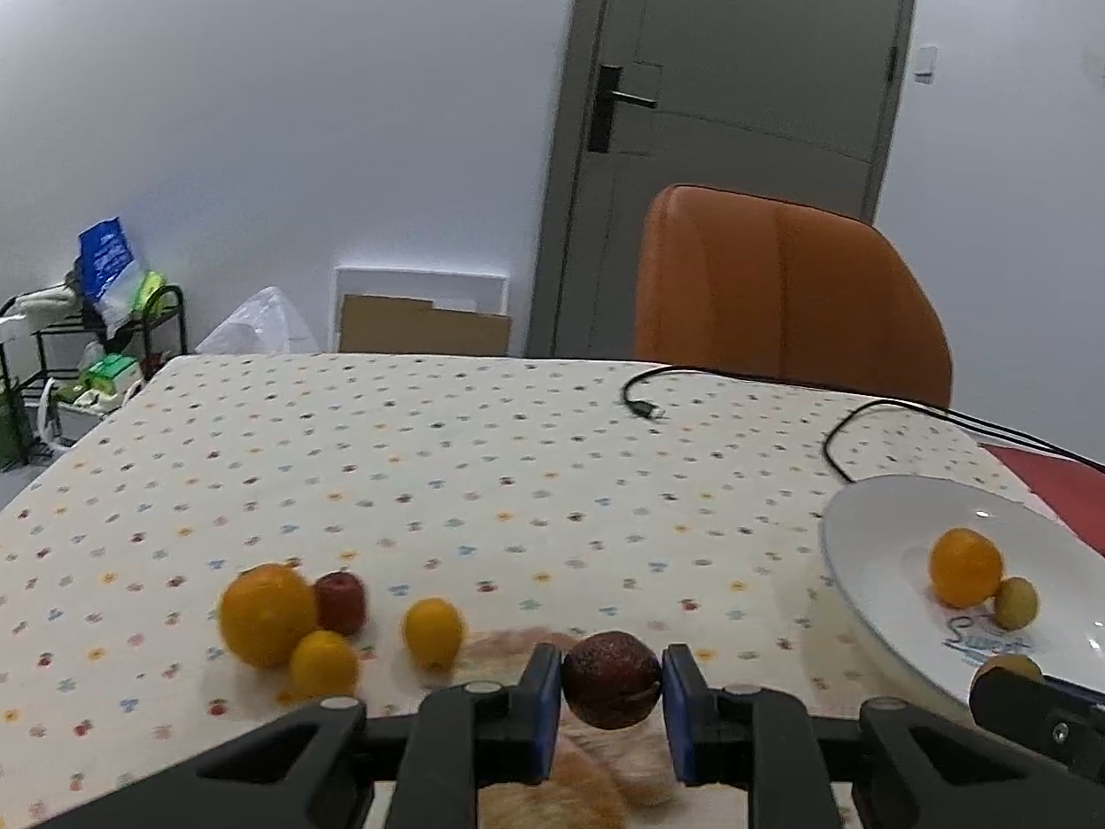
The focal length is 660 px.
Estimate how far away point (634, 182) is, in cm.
152.2
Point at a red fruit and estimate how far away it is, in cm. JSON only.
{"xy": [339, 590], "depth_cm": 23.5}
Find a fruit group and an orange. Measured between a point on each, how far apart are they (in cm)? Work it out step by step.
Fruit group: pixel (433, 630), depth ≈ 22.9 cm
Orange: pixel (266, 609), depth ≈ 20.3 cm
Offset in the image plane ≈ 5.6 cm
Depth offset = 22.9 − 20.3 = 2.6 cm
Distance = √(offset in the image plane² + depth offset²) = √(5.6² + 2.6²) = 6.2 cm
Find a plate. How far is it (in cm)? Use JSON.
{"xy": [1097, 633], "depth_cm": 28.3}
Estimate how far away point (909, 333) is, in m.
0.749
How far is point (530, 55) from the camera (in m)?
1.326
